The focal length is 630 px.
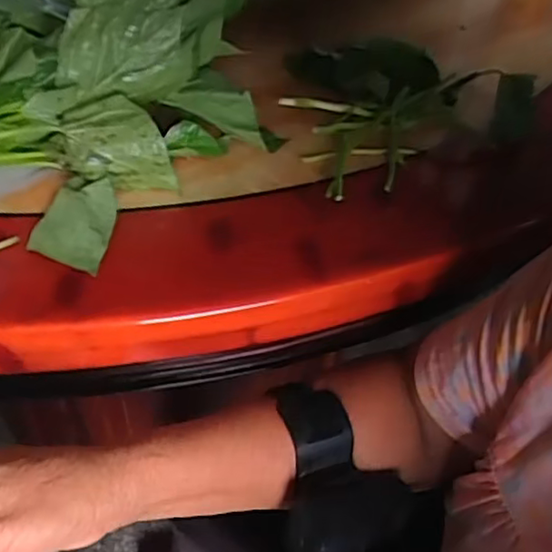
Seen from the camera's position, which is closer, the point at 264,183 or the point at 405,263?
the point at 405,263

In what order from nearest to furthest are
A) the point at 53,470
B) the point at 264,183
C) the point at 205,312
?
the point at 53,470, the point at 205,312, the point at 264,183

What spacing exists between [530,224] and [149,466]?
0.270 m

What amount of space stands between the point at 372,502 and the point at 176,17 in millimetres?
295

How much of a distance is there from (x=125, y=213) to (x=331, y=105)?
0.165 m

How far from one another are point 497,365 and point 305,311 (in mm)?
107

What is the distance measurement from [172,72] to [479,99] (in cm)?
22.2

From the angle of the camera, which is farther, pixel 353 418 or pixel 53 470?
pixel 353 418

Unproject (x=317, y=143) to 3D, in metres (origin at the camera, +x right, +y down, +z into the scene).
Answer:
(0.028, -0.090, 0.434)

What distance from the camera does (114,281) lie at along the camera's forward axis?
0.345 metres

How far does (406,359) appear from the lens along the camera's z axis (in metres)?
0.383

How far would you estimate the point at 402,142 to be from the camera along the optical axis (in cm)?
44.0

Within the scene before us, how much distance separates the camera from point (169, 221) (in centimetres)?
38.6

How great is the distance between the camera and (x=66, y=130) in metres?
0.368

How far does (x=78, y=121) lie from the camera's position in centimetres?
37.0

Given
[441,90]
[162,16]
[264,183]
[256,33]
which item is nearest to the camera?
[162,16]

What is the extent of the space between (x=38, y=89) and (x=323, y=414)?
0.251 meters

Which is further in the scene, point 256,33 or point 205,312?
point 256,33

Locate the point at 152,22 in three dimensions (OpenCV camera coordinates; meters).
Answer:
(-0.071, -0.146, 0.370)

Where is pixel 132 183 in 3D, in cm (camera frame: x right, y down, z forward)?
(-8.8, -5.7, 39.3)

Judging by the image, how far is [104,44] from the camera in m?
0.376

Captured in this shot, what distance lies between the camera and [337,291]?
0.353m

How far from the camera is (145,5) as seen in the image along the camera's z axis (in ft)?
1.209
